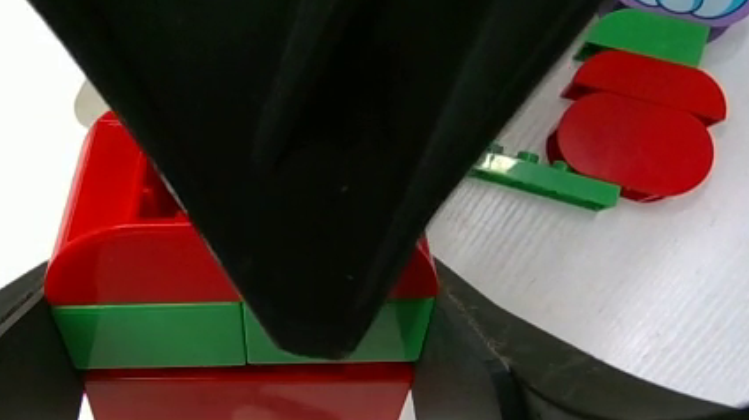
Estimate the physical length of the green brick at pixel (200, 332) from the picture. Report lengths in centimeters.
3.0 cm
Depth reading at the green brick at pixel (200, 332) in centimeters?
11.2 cm
